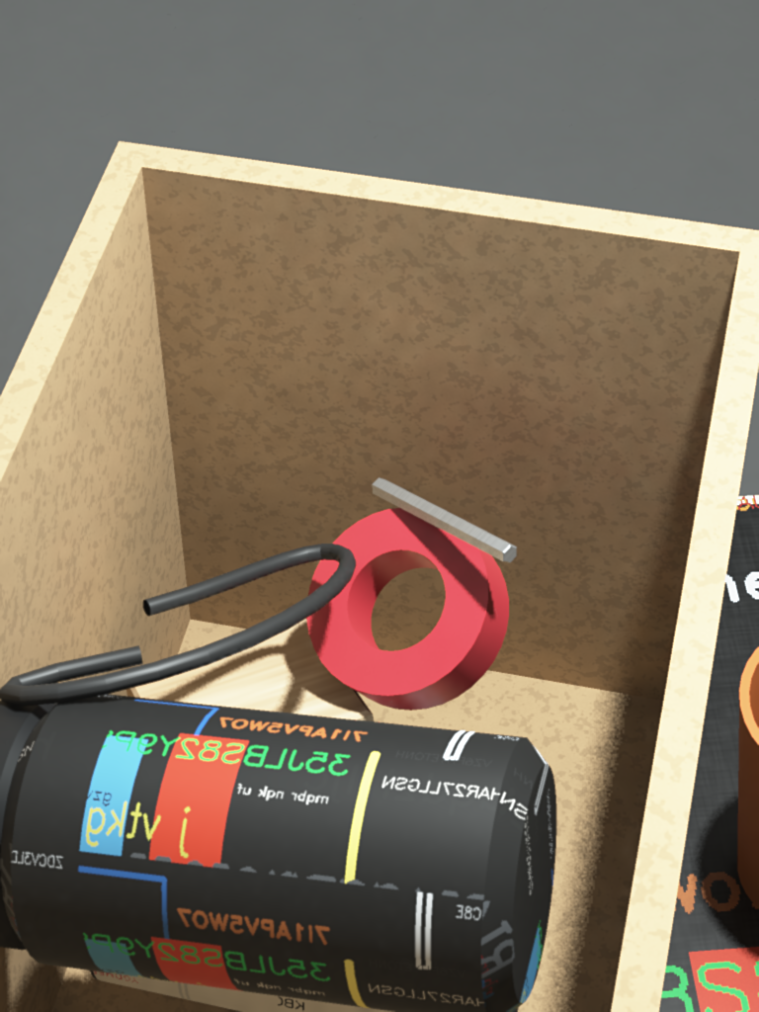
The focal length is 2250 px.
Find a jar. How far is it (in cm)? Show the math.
Pixel: (277, 852)
Edge pixels: (256, 992), (285, 713)
Apparent size = √((285 - 256)² + (992 - 713)²) = 281 px
True size ≈ 6.9 cm
Depth = focal length × true size / apparent size = 2250 × 6.9 / 281 = 55.2 cm
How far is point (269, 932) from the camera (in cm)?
53.5
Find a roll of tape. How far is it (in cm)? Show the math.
Pixel: (450, 642)
Edge pixels: (364, 695), (449, 534)
Apparent size = √((449 - 364)² + (695 - 534)²) = 182 px
True size ≈ 5.5 cm
Depth = focal length × true size / apparent size = 2250 × 5.5 / 182 = 68.0 cm
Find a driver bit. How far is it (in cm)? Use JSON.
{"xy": [445, 520], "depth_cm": 67.0}
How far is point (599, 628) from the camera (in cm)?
79.0
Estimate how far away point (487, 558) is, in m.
0.68
